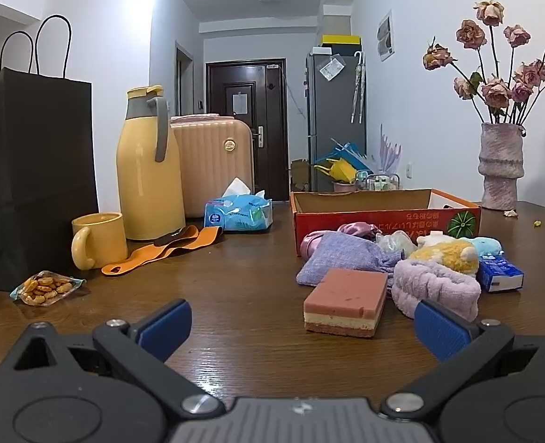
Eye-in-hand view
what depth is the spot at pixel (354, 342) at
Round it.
0.31 meters
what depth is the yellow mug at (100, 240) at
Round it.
0.52 meters
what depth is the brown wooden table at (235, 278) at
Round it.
0.48 meters
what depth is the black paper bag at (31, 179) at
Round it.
0.43 meters
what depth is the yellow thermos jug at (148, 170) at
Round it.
0.65 meters
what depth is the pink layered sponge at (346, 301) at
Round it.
0.33 meters
